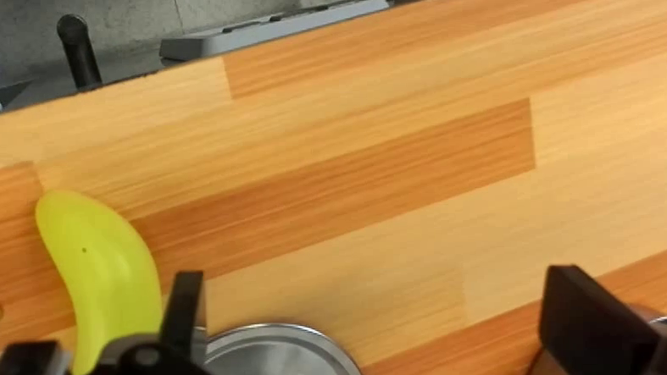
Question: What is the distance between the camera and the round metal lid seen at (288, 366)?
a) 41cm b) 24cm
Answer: b)

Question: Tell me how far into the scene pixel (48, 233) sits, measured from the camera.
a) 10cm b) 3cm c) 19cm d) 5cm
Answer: c)

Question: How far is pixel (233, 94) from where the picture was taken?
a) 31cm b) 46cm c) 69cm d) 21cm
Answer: d)

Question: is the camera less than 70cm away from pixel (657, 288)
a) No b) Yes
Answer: b)

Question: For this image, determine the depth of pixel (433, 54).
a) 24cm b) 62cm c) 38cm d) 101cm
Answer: a)

